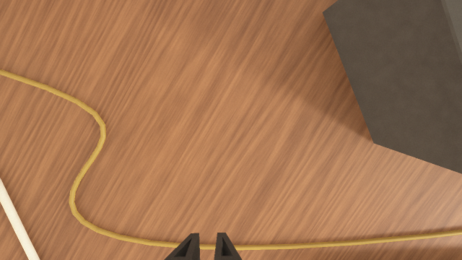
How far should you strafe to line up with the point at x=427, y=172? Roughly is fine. Best guess: 7 in to the right.
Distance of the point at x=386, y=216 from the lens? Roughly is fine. 9 in, roughly.
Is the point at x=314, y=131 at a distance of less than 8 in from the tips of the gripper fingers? Yes
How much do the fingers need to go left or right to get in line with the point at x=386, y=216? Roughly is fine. I'd say 5 in to the right.
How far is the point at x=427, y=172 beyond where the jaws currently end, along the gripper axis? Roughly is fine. 4 in or so.
